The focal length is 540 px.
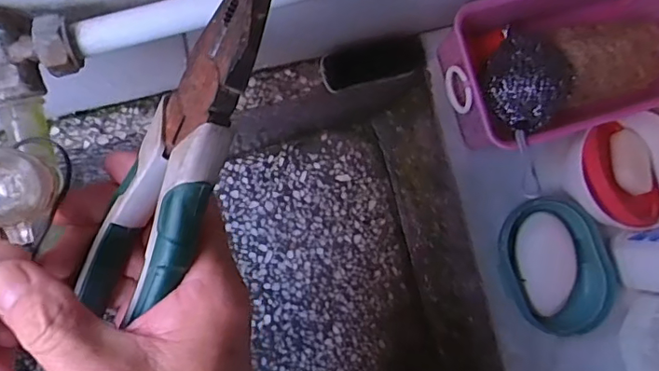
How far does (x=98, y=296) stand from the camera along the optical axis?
230mm

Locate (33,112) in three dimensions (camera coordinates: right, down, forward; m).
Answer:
(-0.136, -0.033, 0.242)

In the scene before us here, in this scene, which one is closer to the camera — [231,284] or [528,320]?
[231,284]

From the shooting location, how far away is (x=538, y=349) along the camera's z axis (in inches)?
18.37

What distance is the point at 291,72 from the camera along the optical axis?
0.455 meters

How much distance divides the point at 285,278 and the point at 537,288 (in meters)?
0.294

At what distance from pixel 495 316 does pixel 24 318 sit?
1.225 ft

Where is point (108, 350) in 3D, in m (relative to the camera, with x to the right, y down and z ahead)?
(-0.079, 0.059, 0.189)

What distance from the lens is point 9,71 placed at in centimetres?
23.1

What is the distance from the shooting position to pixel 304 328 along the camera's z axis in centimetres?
64.7

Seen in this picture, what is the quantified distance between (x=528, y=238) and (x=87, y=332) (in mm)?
374

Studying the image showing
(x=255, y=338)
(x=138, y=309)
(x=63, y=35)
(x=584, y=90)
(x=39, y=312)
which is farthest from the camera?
(x=255, y=338)

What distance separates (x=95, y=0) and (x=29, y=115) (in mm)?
61

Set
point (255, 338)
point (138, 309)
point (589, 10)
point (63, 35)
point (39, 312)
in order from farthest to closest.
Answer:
1. point (255, 338)
2. point (589, 10)
3. point (63, 35)
4. point (138, 309)
5. point (39, 312)

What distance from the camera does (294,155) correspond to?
2.168 ft

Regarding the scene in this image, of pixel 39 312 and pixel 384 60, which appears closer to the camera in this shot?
pixel 39 312

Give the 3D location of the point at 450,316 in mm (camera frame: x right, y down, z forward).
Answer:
(135, 148, 622)

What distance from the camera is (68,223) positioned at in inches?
8.87

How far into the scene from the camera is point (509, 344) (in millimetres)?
457

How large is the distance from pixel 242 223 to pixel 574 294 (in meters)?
0.358

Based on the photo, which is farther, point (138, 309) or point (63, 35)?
point (63, 35)

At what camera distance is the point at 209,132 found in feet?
0.659

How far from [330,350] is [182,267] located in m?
0.477
